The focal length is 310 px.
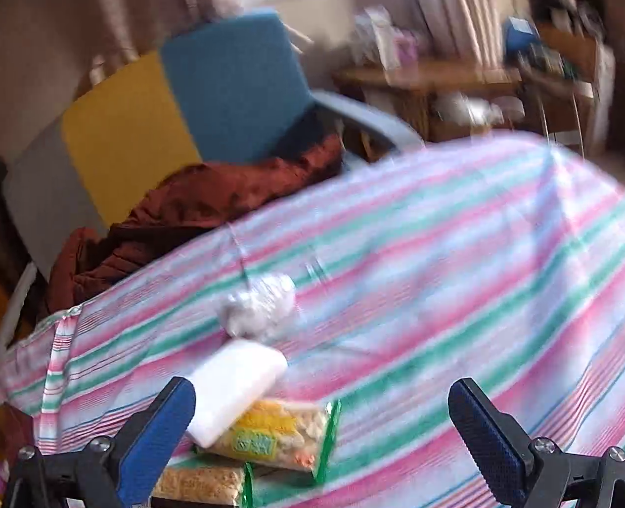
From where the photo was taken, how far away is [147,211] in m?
0.503

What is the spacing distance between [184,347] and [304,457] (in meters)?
0.175

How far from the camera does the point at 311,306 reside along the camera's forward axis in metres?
0.282

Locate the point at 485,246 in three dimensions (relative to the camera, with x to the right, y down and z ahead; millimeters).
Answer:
(179, -12, 280)

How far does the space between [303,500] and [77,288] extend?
587 millimetres

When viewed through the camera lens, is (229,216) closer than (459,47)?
Yes

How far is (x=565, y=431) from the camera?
12.6cm

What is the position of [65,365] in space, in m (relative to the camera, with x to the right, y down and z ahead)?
(-0.357, 0.144, 0.306)

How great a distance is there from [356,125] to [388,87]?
0.227m

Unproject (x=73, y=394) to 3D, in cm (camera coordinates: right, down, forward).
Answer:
(-30.4, 16.3, 26.2)

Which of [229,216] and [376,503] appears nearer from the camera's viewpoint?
[376,503]

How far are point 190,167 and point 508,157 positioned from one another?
571 mm

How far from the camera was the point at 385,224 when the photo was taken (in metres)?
0.338

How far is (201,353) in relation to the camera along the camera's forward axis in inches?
10.67

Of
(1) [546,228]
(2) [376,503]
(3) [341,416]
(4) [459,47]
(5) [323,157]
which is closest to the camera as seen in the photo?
(2) [376,503]

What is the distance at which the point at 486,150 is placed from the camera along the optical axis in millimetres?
420

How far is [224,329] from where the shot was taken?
263mm

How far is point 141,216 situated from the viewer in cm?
49.8

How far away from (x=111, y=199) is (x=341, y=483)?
3.164 feet

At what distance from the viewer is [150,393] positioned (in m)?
0.248

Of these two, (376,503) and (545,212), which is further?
(545,212)

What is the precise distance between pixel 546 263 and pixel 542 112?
143.8cm

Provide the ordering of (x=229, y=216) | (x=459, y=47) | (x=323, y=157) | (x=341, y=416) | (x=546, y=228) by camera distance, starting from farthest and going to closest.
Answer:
(x=459, y=47) > (x=323, y=157) > (x=229, y=216) > (x=546, y=228) > (x=341, y=416)
